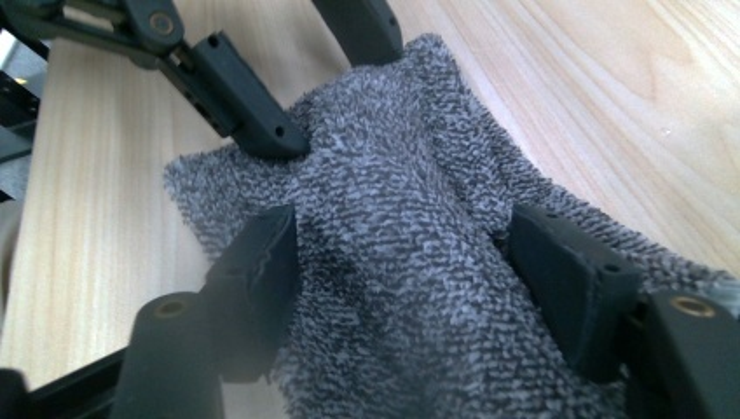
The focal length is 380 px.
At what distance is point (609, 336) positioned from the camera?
0.062 meters

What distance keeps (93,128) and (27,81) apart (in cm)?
147.2

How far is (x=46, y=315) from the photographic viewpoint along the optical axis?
127mm

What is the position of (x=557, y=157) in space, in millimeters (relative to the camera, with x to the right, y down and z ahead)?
(64, -17, 129)

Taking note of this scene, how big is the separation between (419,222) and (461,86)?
0.187 ft

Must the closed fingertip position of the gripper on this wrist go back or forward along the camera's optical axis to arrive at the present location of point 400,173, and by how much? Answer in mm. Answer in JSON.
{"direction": "back", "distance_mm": 25}

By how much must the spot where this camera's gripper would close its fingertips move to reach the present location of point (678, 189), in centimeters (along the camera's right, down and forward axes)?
(8.8, -1.3, 0.6)

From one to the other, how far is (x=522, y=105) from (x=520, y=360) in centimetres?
10.4

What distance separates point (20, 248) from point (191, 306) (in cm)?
12.9

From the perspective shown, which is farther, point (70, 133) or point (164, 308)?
point (70, 133)

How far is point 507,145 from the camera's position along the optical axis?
0.108 meters

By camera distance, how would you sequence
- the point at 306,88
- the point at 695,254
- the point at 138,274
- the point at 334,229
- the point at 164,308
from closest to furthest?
the point at 164,308, the point at 334,229, the point at 695,254, the point at 138,274, the point at 306,88

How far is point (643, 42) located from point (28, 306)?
9.63 inches

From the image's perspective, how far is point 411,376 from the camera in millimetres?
73

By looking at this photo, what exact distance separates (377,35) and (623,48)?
9.7 centimetres

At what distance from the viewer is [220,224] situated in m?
0.104

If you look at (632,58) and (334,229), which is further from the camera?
(632,58)

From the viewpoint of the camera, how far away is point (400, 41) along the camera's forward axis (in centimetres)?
13.3

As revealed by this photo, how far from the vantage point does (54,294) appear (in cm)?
13.1

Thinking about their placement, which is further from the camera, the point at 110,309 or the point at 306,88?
the point at 306,88

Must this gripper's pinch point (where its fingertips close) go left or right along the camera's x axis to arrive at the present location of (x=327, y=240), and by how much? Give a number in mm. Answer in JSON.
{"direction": "left", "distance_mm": 18}

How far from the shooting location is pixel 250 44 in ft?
0.580

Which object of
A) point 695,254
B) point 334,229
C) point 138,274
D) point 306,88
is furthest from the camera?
point 306,88

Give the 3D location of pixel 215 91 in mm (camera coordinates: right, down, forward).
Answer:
(-42, -32, 104)

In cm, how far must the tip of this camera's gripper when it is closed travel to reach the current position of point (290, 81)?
9.0

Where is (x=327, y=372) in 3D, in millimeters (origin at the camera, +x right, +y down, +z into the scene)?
(-9, 35, 80)

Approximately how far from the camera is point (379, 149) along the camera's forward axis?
0.093m
